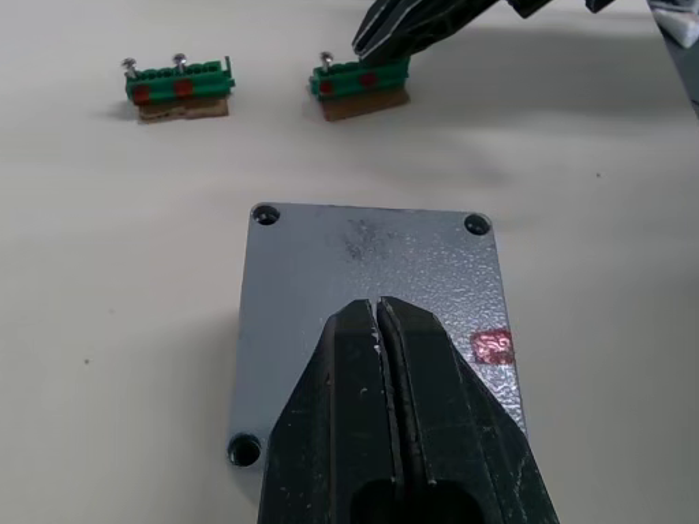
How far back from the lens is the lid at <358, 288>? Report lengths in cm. 14.3 centimetres
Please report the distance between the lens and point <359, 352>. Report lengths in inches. 2.9 inches
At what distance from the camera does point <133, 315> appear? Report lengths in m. 0.187 metres
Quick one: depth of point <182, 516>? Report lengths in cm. 15.1 centimetres
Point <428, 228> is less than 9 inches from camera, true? yes
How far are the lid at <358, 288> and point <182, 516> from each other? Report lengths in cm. 8.4 centimetres
